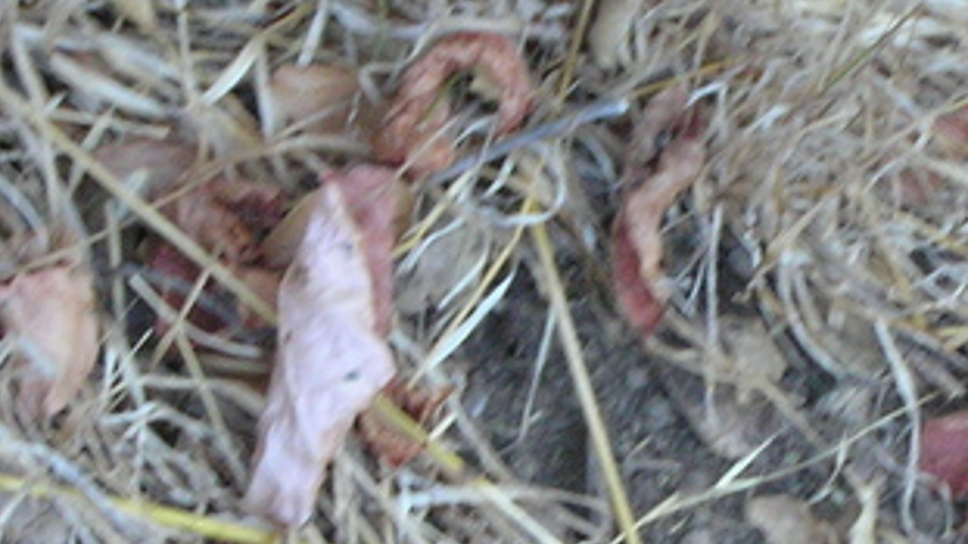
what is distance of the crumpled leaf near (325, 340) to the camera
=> Roughly 0.463m.
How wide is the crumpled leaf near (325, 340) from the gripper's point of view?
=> The crumpled leaf near (325, 340): about 0.020m.
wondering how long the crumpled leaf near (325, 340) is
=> Roughly 0.060m.
